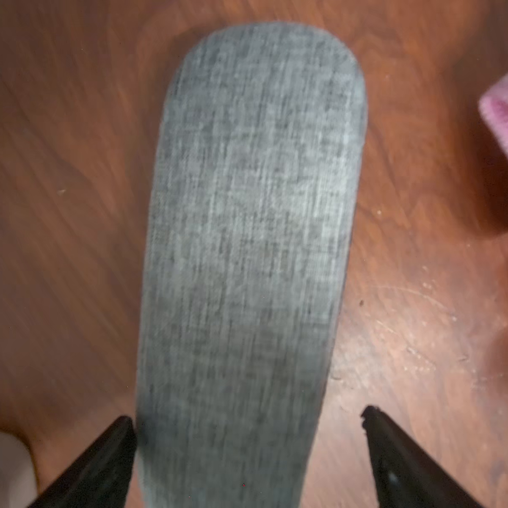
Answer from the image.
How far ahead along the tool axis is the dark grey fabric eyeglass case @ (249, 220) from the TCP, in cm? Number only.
0.9

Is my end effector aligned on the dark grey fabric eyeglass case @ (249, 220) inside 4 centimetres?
No.

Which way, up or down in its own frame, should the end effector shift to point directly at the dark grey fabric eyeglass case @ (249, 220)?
up

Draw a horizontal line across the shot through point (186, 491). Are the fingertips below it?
No.

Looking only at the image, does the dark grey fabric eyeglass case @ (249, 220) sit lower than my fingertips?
No.

